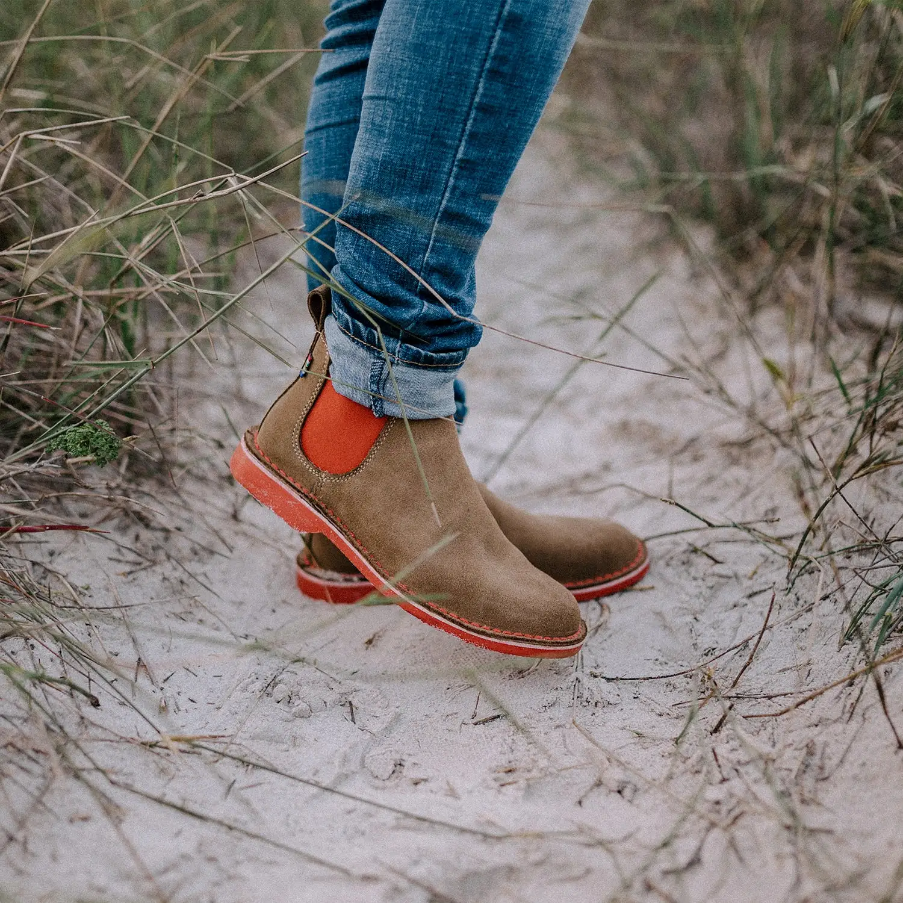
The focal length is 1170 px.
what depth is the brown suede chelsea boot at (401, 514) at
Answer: around 81.2cm
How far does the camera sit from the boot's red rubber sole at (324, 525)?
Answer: around 82.7cm
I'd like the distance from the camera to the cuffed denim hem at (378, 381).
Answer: around 77.6cm
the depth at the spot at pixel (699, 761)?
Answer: around 71.1cm
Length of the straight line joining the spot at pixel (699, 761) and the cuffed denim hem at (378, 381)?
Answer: around 31.5cm
